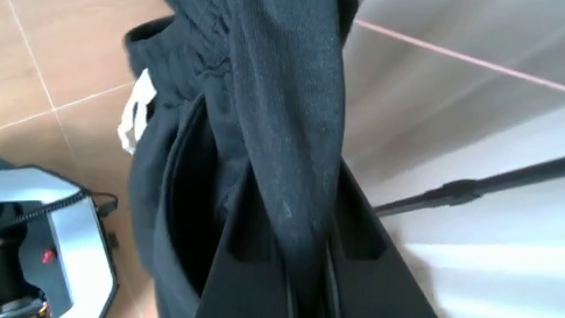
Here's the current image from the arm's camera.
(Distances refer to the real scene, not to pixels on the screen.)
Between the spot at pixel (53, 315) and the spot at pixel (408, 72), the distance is 1.041 m.
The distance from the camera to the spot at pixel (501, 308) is 0.967 m.
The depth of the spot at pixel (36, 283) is 0.883 m.
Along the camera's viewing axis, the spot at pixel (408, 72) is 0.896 m out.
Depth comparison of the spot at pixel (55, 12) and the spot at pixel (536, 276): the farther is the spot at pixel (55, 12).
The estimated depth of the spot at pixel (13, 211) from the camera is 0.904 m.
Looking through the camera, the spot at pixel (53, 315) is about 0.874 m away.
